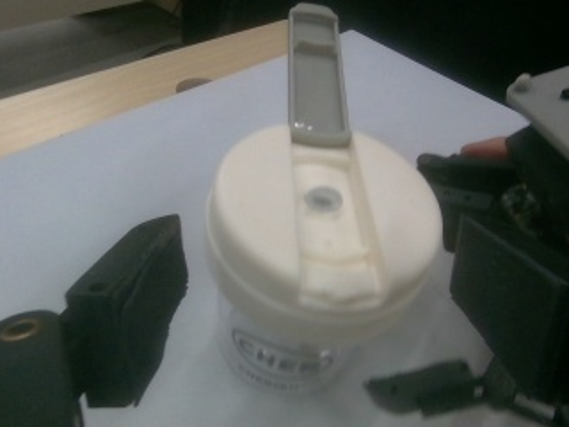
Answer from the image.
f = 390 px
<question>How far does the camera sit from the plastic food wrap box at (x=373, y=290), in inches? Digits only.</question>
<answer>Can't see any plastic food wrap box.</answer>
<question>please estimate depth for the white lid at (x=322, y=241)
Measure in inches. Digits only.</question>
<answer>4.6</answer>
<question>Are the camera and the spot at pixel (x=400, y=191) separated by more than 3 inches? (yes/no)</question>
<answer>Yes.</answer>
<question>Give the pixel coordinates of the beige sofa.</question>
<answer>Not in this picture.</answer>
